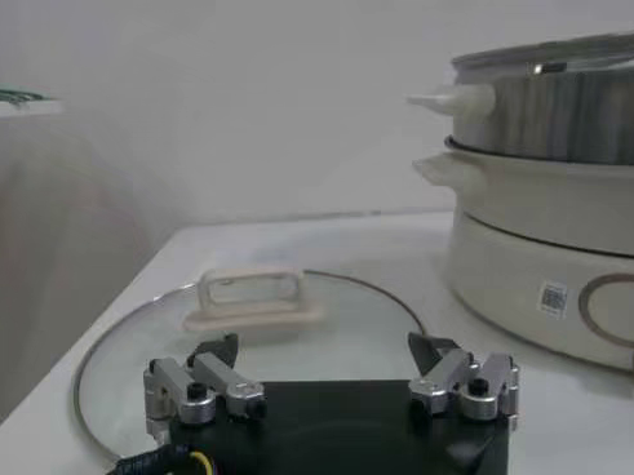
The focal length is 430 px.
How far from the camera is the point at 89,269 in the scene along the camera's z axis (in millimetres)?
746

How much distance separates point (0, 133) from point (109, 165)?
182 mm

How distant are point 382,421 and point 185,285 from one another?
38.4cm

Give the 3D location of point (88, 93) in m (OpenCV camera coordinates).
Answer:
(-0.359, -0.225, 0.653)

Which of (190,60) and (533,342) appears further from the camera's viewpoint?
(190,60)

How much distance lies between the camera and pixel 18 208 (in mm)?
710

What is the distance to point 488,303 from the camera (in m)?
0.350

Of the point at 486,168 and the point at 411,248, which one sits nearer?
the point at 486,168

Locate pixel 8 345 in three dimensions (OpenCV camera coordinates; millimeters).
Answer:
(-603, 210, 795)

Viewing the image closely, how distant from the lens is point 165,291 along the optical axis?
0.475m

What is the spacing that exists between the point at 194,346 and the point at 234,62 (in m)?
0.455

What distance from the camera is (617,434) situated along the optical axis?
252 millimetres

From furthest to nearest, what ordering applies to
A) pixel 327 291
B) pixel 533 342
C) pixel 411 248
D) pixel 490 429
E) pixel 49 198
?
pixel 49 198 > pixel 411 248 > pixel 327 291 > pixel 533 342 > pixel 490 429

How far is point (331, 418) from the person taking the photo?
14.9 centimetres

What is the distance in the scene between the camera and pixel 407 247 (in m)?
0.568

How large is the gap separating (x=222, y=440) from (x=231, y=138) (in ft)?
1.938

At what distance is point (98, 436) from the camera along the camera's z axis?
0.259m

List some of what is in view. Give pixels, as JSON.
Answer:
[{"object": "white handle", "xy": [253, 294]}]
